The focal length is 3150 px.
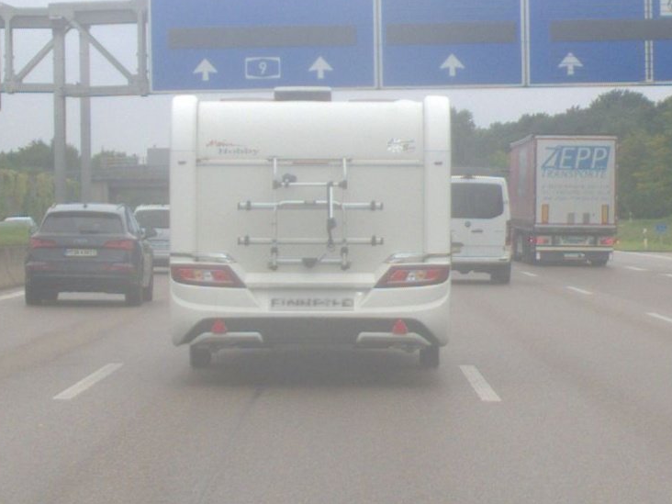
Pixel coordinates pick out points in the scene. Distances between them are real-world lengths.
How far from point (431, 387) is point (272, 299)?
1.96 metres

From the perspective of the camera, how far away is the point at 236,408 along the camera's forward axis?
24955mm

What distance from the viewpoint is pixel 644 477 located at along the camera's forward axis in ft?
59.9

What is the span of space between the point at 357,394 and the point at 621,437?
4.80m

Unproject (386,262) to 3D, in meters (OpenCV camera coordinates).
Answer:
(0.42, 0.08, 26.02)

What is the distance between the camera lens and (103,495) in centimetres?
1700

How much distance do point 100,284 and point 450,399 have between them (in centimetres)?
2331

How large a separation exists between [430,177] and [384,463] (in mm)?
7096

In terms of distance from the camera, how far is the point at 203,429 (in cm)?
2204

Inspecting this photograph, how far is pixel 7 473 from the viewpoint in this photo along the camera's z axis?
18317mm

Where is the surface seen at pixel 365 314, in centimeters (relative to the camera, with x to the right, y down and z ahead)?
(25, 51, 2591)

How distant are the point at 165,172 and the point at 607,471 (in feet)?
26.0

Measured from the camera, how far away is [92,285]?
48.6 metres

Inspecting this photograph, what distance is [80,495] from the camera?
17.0 meters

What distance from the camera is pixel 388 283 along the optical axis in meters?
26.0

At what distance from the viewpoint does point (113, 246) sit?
4833 centimetres

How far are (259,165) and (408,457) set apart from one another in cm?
691

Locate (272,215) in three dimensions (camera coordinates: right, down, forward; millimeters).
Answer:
(-528, -301, 25994)
